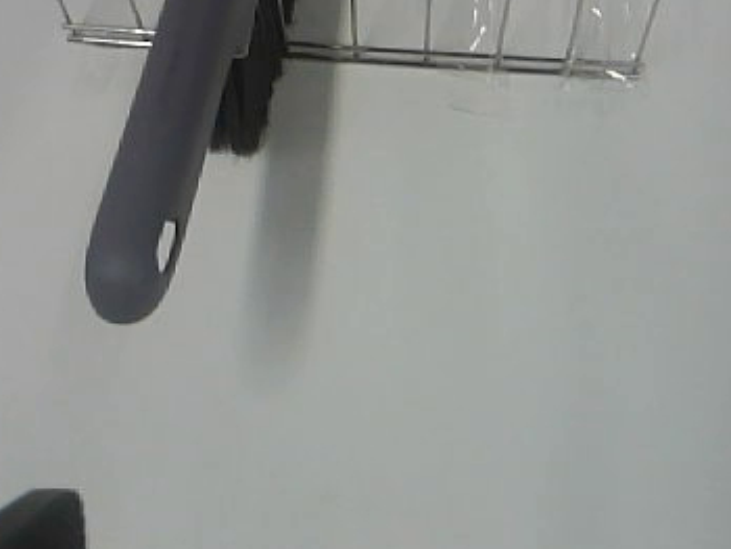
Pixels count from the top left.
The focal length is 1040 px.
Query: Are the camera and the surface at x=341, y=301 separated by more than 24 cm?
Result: Yep.
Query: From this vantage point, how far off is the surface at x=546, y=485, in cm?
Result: 47.1 cm.
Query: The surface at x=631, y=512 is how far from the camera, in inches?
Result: 18.3 in.
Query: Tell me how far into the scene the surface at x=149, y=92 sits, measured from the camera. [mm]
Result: 396 mm.
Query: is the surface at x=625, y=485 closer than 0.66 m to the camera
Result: Yep.
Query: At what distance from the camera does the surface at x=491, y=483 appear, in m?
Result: 0.473 m.
